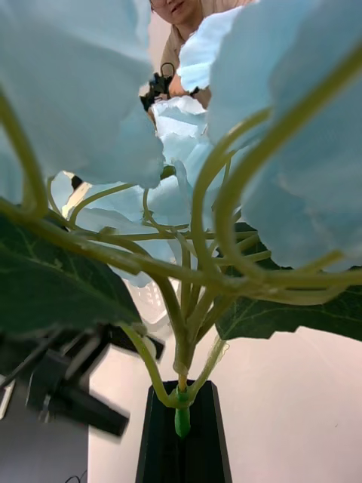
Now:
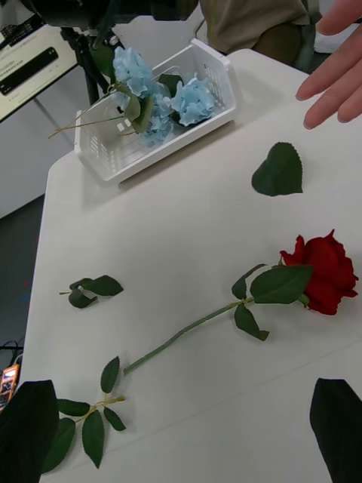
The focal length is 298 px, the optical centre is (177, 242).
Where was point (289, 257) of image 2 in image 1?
out of view
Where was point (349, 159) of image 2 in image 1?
out of view
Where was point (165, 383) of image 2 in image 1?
out of view
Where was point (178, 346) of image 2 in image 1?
out of view
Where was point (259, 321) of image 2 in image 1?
out of view
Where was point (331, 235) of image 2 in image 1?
out of view
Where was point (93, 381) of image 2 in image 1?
out of view
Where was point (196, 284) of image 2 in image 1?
out of view
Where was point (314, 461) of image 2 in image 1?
out of view
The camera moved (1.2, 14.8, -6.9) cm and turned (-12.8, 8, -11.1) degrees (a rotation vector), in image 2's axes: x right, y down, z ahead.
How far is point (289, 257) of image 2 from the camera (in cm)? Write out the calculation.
Match in image 1: out of view, so can't triangulate
Depth by eye ≈ 32.8 cm
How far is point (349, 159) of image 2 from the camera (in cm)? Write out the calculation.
Match in image 1: out of view, so can't triangulate
Depth by eye ≈ 45.2 cm
